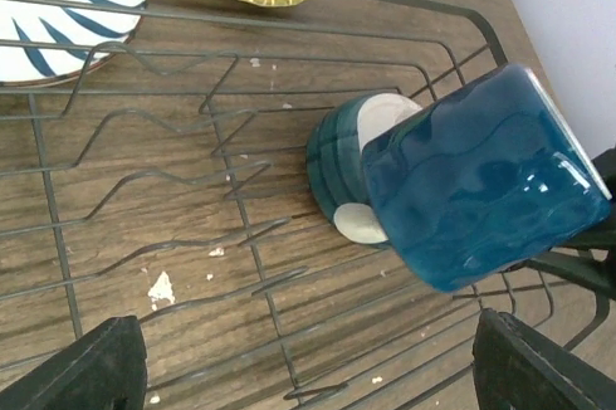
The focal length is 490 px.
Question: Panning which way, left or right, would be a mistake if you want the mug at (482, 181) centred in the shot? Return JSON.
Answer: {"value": "left"}

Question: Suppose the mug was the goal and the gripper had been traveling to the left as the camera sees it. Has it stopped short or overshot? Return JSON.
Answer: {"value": "overshot"}

